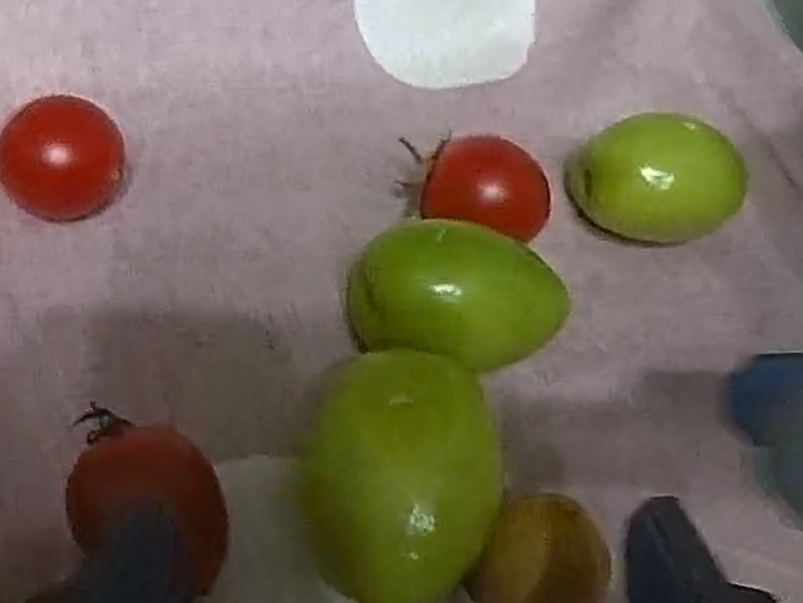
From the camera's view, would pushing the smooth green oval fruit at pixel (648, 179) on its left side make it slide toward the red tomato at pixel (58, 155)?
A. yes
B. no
B
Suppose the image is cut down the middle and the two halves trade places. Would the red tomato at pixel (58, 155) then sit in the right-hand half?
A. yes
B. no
A
